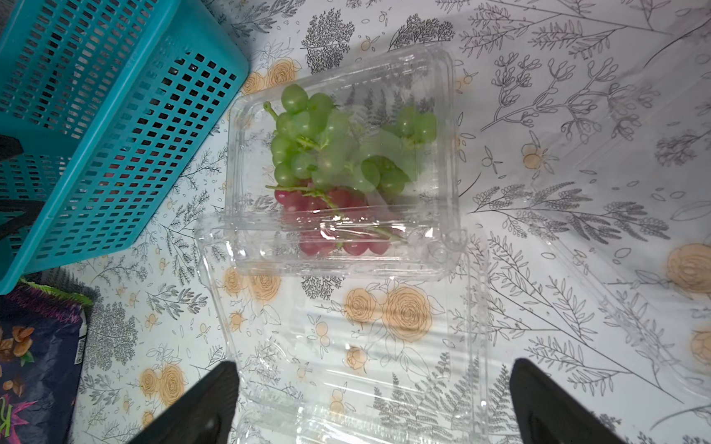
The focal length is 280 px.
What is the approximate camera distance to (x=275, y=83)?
30.0cm

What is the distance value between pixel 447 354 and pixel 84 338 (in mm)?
487

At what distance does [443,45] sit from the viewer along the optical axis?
223 millimetres

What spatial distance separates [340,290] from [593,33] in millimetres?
255

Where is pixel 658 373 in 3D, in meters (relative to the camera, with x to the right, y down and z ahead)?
(0.175, 0.082, 0.153)

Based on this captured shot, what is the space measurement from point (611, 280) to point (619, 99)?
0.109m

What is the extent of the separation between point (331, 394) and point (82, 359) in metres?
0.394

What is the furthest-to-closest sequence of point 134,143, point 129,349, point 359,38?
point 129,349, point 134,143, point 359,38

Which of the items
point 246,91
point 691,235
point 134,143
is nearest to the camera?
point 691,235

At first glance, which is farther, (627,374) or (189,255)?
(189,255)

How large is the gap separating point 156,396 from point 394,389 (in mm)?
296

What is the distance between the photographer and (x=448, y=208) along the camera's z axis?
0.690ft

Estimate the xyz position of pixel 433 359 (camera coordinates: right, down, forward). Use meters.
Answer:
(0.059, 0.096, 0.208)

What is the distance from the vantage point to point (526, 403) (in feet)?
0.290

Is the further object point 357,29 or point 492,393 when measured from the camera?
point 357,29

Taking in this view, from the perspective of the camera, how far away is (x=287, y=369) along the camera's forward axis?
0.264 meters

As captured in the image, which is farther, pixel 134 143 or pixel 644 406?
pixel 134 143

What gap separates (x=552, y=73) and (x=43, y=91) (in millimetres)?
603

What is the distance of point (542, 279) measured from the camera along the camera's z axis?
181mm

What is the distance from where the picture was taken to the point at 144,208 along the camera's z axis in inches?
13.74

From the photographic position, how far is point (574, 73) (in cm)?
18.1

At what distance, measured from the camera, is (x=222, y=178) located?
32.3 centimetres

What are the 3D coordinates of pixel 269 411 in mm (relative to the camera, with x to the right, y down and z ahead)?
(-80, 165, 269)
